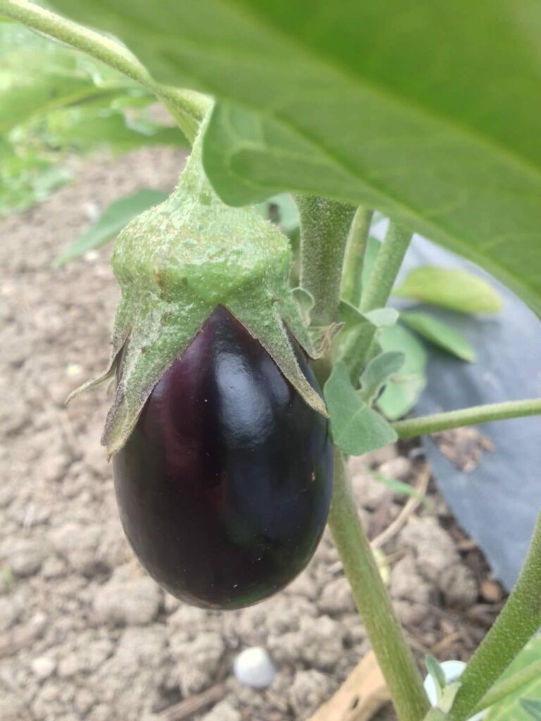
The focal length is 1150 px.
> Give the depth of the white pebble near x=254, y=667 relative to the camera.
Approx. 62.1 centimetres
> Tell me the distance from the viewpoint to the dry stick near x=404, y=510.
Approx. 74.9 centimetres
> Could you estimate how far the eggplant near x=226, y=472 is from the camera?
Approx. 38.4 centimetres
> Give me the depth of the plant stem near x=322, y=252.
Approx. 42.0 centimetres
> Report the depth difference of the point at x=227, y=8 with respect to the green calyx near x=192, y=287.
Approx. -11.2 centimetres
